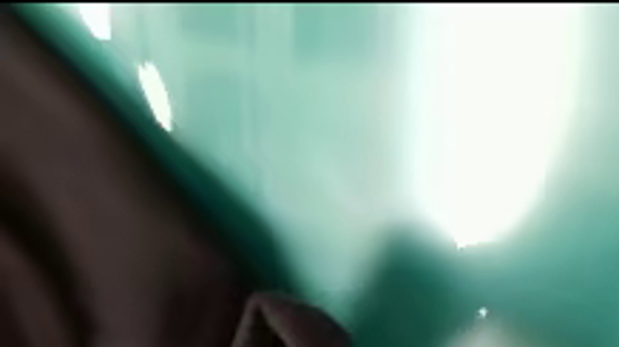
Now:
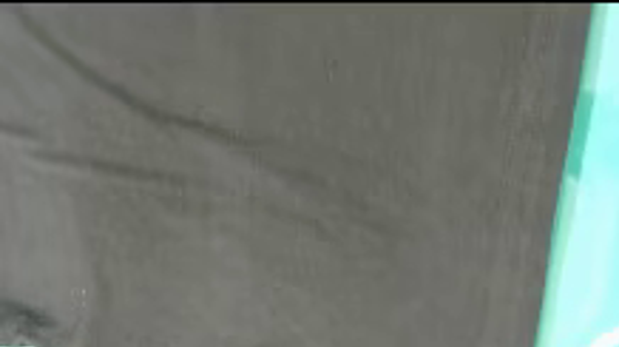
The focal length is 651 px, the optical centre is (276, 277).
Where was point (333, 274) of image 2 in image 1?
out of view
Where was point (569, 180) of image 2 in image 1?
out of view
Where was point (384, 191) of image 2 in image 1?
out of view
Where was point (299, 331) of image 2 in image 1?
out of view
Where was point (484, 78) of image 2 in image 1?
out of view
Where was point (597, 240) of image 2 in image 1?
out of view
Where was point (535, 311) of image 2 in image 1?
out of view
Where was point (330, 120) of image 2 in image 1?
out of view
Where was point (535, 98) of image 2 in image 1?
out of view
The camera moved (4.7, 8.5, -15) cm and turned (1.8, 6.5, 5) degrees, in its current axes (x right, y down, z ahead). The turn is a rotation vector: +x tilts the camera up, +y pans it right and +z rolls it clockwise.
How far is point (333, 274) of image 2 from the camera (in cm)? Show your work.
Match in image 1: out of view, so can't triangulate
Depth by eye ≈ 34.7 cm
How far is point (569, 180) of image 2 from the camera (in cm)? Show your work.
Match in image 1: out of view, so can't triangulate
Depth by eye ≈ 27.4 cm
